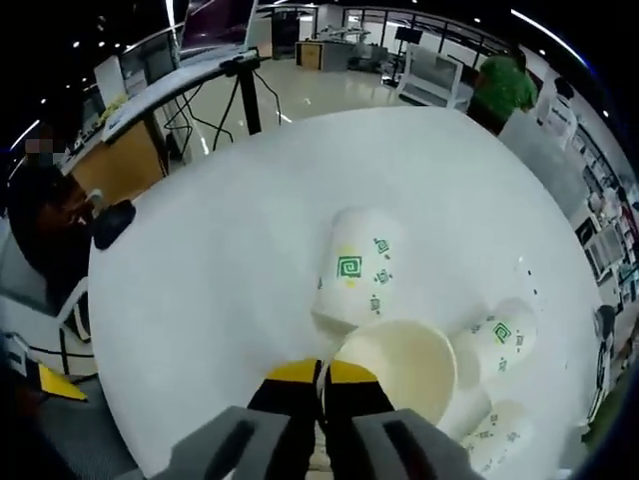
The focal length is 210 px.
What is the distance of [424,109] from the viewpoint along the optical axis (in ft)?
1.59

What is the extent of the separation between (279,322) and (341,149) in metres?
0.28

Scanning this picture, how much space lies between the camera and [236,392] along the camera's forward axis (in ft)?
0.47

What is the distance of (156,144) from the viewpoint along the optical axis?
3.633 feet

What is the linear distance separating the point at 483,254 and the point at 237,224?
32.5 centimetres

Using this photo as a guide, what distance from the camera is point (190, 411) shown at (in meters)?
0.13

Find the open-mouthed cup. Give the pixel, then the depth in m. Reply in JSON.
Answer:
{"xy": [397, 366], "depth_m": 0.128}

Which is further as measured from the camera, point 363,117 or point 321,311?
point 363,117

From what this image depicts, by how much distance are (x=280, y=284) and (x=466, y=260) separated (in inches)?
8.94

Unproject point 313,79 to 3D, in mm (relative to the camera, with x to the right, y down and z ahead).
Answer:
(-130, -3152, 2760)

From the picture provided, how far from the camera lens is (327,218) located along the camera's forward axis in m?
0.24

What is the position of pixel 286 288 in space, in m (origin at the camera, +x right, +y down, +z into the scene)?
(-0.032, 0.030, 0.196)

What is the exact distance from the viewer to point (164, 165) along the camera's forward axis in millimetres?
1253

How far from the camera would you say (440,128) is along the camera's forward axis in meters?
0.42

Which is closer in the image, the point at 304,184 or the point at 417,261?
the point at 417,261

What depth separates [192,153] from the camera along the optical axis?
1.43 m

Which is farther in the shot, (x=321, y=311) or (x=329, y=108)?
(x=329, y=108)

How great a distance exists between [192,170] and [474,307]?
453mm
